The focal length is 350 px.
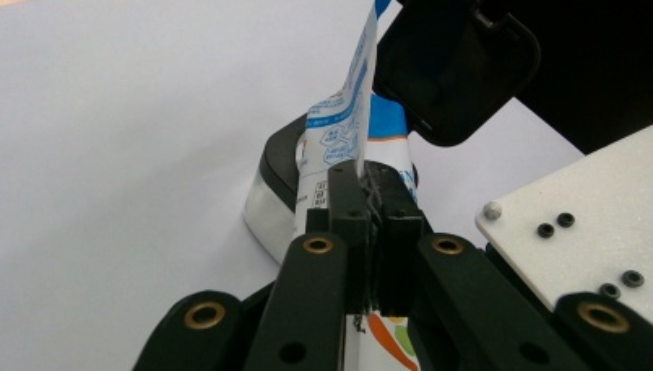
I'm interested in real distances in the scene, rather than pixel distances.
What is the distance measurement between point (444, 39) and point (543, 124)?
12.52 inches

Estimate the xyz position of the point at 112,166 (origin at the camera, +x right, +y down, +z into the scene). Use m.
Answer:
(-0.139, -0.012, 0.228)

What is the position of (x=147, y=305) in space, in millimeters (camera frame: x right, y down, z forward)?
(-101, 67, 197)

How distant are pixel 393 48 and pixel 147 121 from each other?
0.586 feet

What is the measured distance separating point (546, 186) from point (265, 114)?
0.226 metres

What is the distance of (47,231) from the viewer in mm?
198

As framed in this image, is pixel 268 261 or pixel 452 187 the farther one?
pixel 452 187

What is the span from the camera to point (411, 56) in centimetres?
19.6

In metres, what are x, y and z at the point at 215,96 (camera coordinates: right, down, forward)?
(-0.090, -0.071, 0.283)

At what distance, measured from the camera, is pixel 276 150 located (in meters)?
0.178

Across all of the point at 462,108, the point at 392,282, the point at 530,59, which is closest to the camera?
the point at 392,282

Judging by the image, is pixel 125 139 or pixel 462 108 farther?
pixel 125 139

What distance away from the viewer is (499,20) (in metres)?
0.169

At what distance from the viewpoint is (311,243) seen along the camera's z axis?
0.076 metres

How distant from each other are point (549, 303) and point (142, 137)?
9.87 inches

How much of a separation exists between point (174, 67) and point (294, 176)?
178mm

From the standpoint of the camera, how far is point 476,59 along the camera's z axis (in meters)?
0.179

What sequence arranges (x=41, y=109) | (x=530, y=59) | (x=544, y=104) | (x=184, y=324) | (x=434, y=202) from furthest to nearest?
(x=544, y=104)
(x=434, y=202)
(x=41, y=109)
(x=530, y=59)
(x=184, y=324)

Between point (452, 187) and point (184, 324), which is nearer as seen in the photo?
point (184, 324)

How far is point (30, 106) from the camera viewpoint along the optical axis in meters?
0.229

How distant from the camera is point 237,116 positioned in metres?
0.282

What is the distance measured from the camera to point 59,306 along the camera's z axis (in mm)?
183

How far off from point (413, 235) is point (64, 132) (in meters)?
0.246
